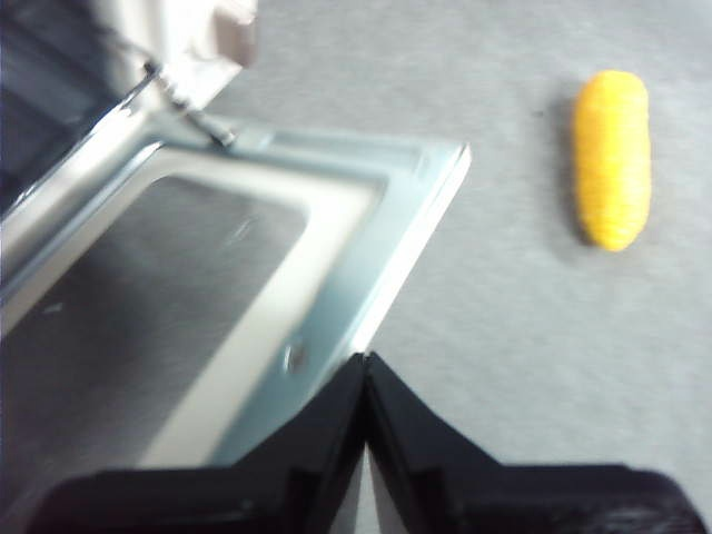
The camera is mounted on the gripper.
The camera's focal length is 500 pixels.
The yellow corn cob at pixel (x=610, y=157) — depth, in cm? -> about 33.1 cm
